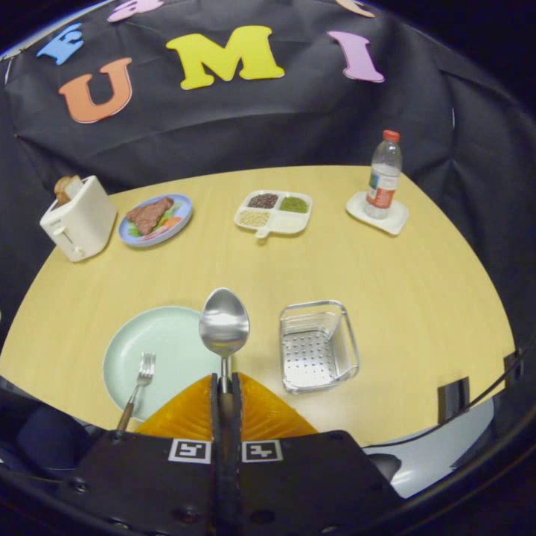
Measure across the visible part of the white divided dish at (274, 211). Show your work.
True size ≈ 16.1 cm
Edge pixels: (236, 213), (310, 216)
Size in pixels = √((310 − 236)² + (216 − 213)²) = 74 px
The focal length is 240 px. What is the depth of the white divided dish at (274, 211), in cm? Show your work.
Distance = focal length × true size ÷ size in pixels = 240 × 16.1 ÷ 74 = 52.2 cm
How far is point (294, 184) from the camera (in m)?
0.59
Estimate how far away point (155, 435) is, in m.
0.07
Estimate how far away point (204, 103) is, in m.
0.59
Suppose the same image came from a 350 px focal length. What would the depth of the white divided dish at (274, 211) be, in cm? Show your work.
Distance = focal length × true size ÷ size in pixels = 350 × 16.1 ÷ 74 = 76.1 cm
